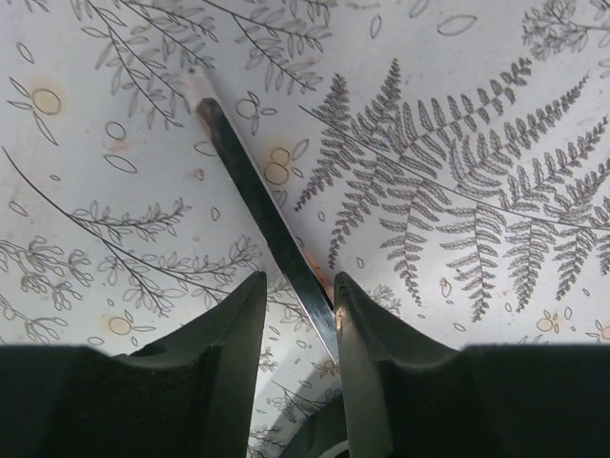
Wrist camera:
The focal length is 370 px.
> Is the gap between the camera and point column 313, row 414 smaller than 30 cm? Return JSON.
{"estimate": true}
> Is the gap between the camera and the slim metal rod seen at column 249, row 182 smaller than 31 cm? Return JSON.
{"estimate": true}
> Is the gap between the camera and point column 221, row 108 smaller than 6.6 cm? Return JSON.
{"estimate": false}
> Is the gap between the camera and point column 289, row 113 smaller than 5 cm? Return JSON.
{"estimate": false}
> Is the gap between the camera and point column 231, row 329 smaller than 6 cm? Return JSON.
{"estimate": false}
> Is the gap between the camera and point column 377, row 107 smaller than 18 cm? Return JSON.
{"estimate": true}
